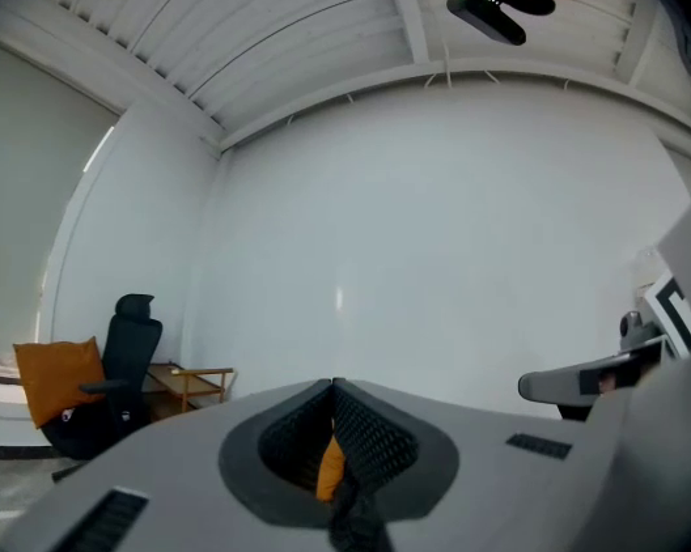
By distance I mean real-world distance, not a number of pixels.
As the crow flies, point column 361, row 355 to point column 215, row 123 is 2335 millimeters.
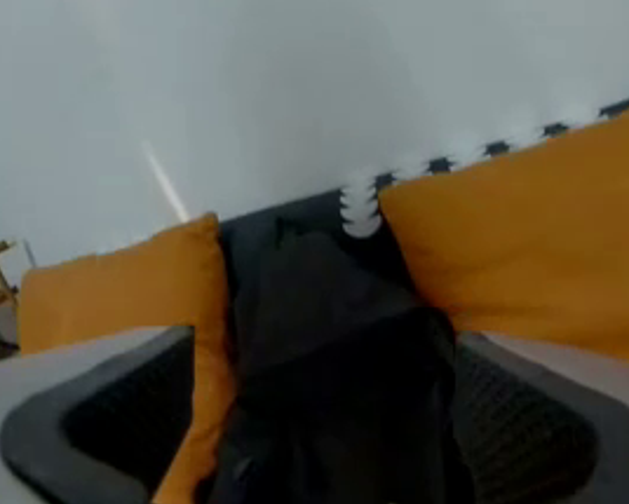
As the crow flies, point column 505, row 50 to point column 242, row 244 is 396 millimeters.
